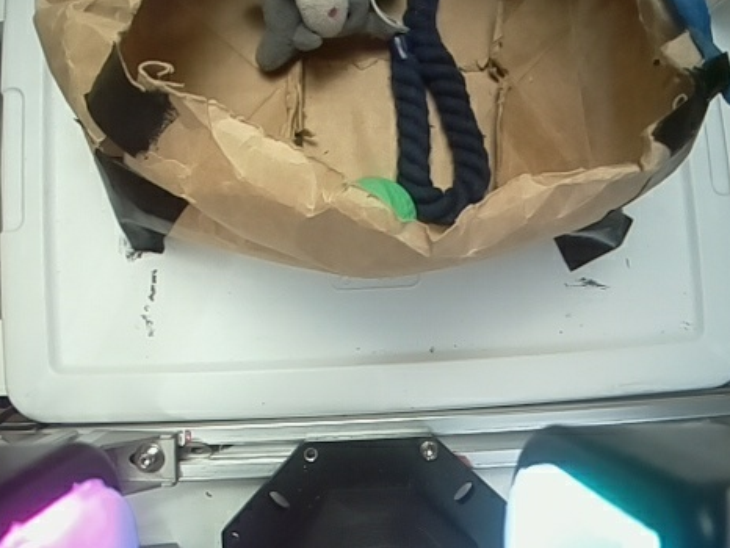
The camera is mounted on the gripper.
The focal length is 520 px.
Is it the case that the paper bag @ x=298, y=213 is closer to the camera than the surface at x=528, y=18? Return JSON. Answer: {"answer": true}
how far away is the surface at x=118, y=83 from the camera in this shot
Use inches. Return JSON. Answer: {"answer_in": 6.0}
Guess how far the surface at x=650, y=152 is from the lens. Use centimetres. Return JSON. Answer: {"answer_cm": 16.6}
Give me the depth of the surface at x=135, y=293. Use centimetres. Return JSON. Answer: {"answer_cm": 26.9}
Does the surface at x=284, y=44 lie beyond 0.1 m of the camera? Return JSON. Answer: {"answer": true}
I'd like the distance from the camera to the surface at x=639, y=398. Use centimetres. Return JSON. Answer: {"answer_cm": 28.9}
